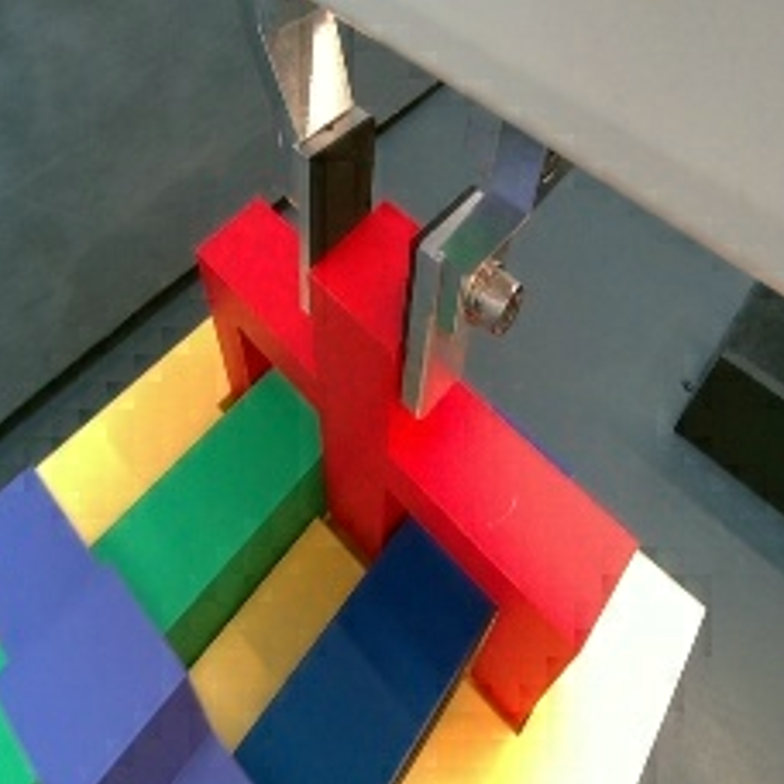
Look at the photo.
Prompt: Moving your eyes upward from the bottom of the picture, which do you hit first: the green block @ x=204, y=534 or the purple block @ x=101, y=710?
Response: The purple block

Prompt: If both were the same real size, which would look bigger in the photo: the green block @ x=204, y=534 or the purple block @ x=101, y=710?
Response: The purple block

Prompt: Seen from the reverse side of a transparent slide of this photo, which side of the green block @ x=204, y=534 is the blue block @ x=324, y=754 on: left or right?
Response: Left

Prompt: Which of the two gets the larger horizontal pixel coordinate, the blue block @ x=324, y=754 or the purple block @ x=101, y=710?
Response: The blue block

Prompt: Suppose the purple block @ x=101, y=710 and a cup placed at the exact middle of the image trade positions. Which way does the cup travel, left or right?
Response: Left

